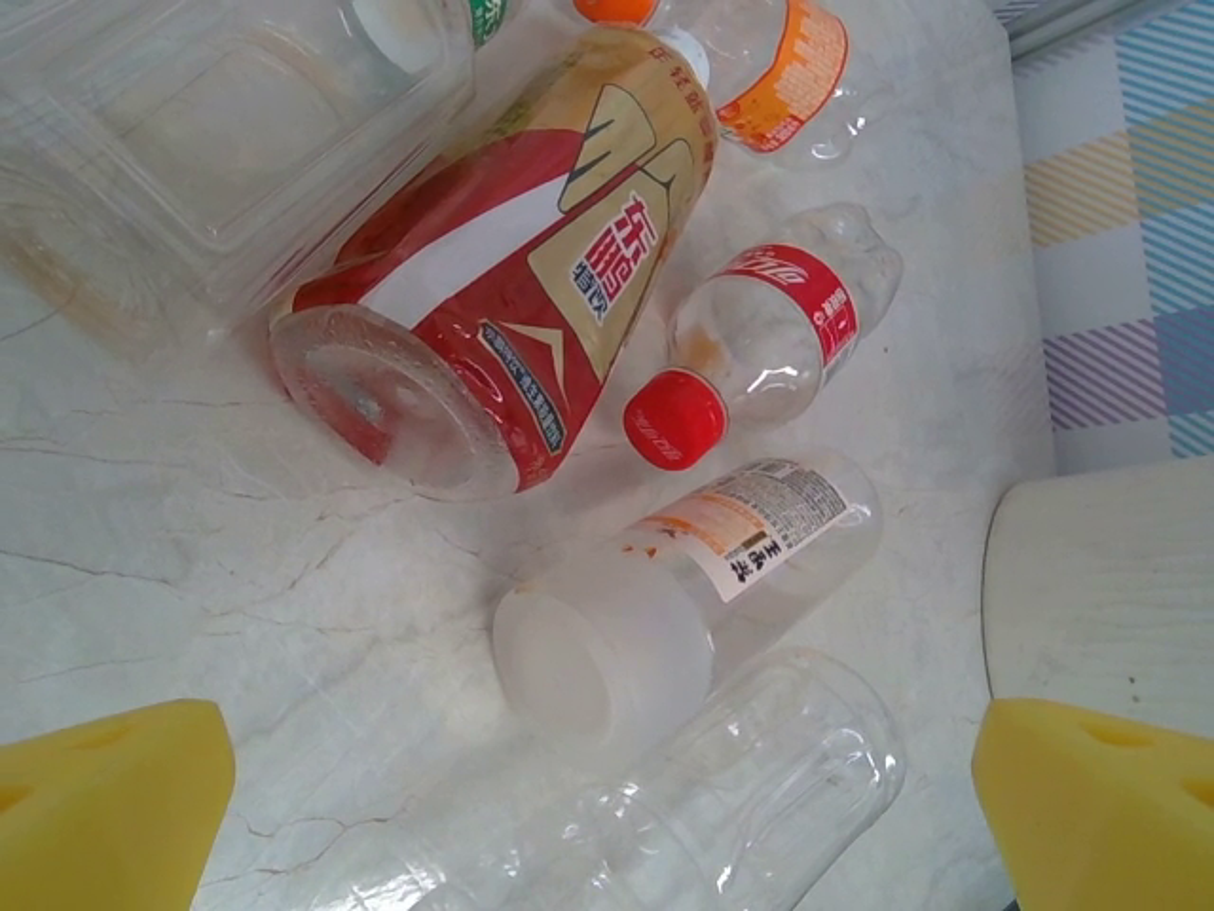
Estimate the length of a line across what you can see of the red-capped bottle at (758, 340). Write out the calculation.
Real size ≈ 5.7 cm
Endpoints: (708, 278), (809, 404)
Size in the image = √((809 − 708)² + (404 − 278)²) = 161 px
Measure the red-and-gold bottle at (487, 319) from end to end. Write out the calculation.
Real size ≈ 14.3 cm
Endpoints: (355, 448), (708, 106)
Size in the image = √((708 − 355)² + (448 − 106)²) = 492 px
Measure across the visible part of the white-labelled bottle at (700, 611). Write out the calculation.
Real size ≈ 5.2 cm
Endpoints: (644, 518), (735, 669)
Size in the image = √((735 − 644)² + (669 − 518)²) = 176 px
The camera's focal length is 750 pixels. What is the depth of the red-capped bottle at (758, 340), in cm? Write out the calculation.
Distance = focal length × real size / size in the image = 750 × 5.7 / 161 = 26.6 cm
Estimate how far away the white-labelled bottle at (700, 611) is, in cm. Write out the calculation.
Distance = focal length × real size / size in the image = 750 × 5.2 / 176 = 22.2 cm
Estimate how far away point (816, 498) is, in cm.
25.9
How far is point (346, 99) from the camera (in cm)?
21.2
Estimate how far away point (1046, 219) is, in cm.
69.6
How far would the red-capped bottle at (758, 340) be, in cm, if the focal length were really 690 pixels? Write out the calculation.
Distance = focal length × real size / size in the image = 690 × 5.7 / 161 = 24.4 cm
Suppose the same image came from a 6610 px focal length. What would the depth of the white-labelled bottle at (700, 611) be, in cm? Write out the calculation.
Distance = focal length × real size / size in the image = 6610 × 5.2 / 176 = 195.3 cm
